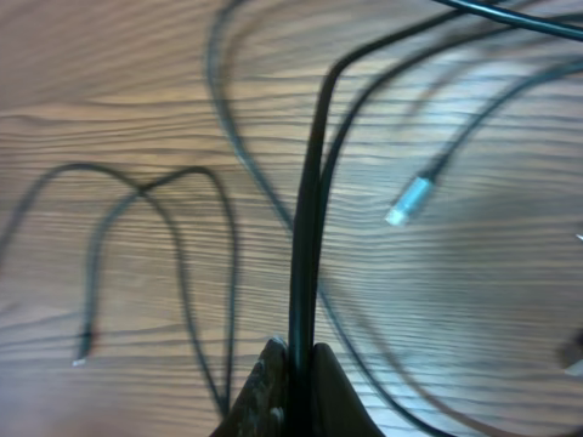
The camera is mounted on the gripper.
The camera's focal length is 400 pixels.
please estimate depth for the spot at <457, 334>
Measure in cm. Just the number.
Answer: 21.4
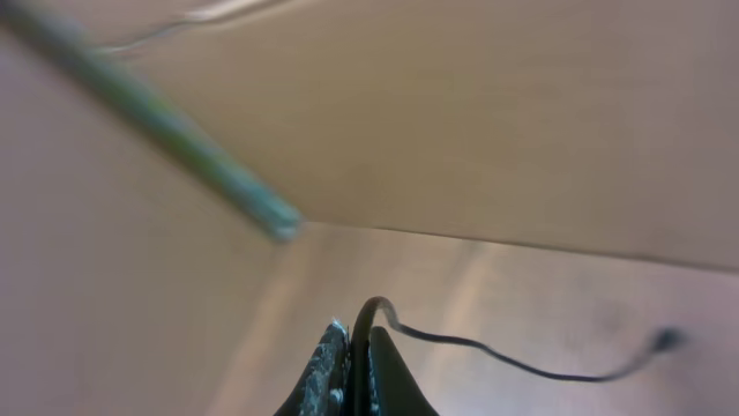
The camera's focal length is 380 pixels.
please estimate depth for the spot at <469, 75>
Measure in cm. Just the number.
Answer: 30.8
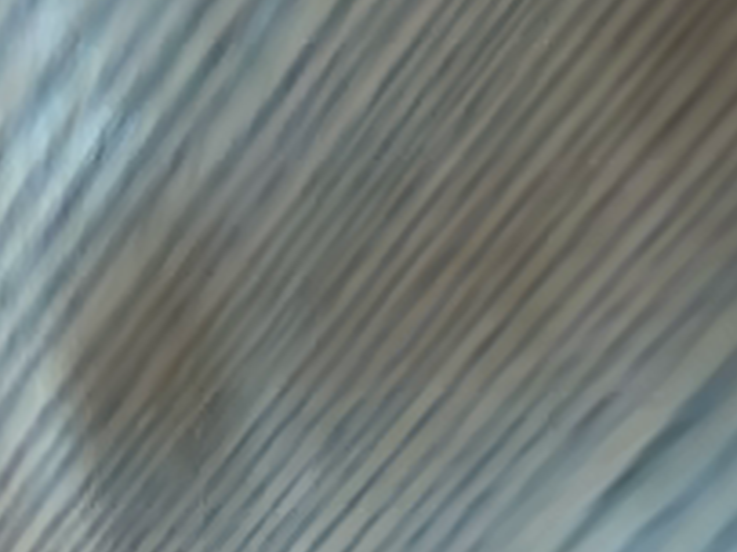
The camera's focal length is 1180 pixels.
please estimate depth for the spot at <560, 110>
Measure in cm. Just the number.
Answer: 14.6
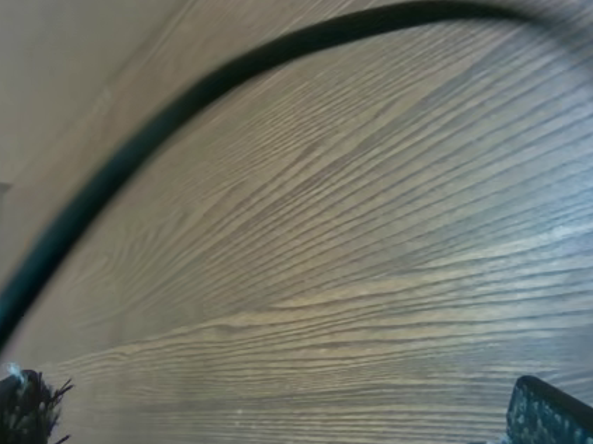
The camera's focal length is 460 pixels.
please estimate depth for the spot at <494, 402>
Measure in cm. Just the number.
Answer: 26.3
